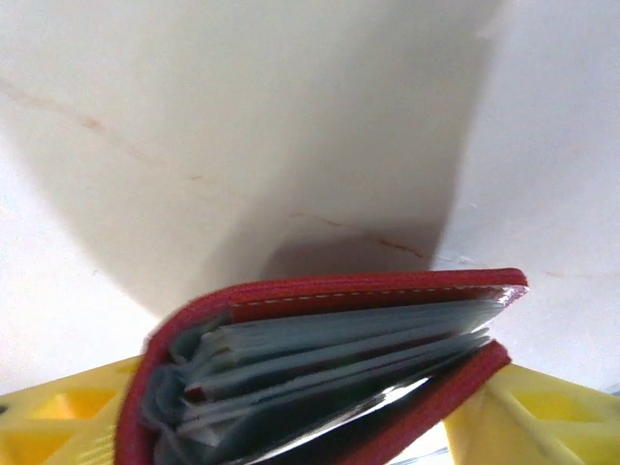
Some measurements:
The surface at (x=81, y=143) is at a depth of 3.2 inches.
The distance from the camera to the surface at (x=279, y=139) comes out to 3.0 inches.
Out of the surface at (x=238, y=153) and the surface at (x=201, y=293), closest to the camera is the surface at (x=238, y=153).
